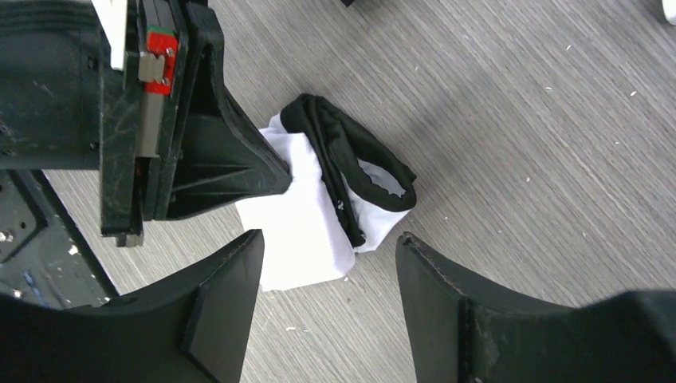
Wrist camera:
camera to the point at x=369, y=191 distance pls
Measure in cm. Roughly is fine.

20

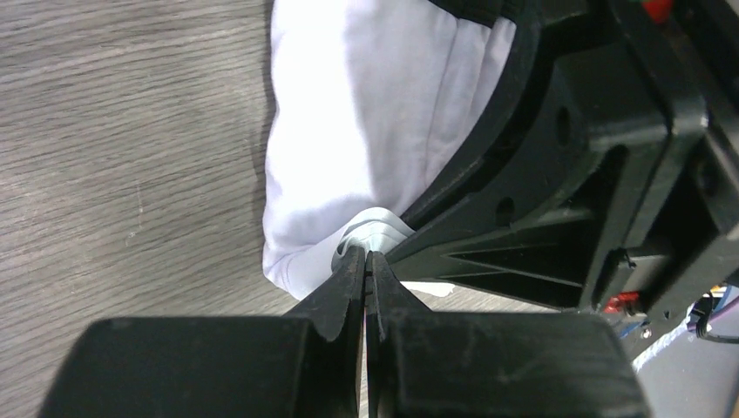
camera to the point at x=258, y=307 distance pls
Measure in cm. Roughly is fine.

16

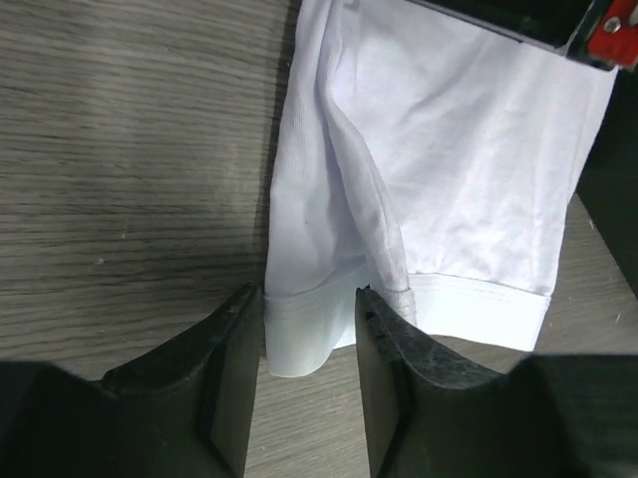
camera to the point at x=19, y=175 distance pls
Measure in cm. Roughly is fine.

10

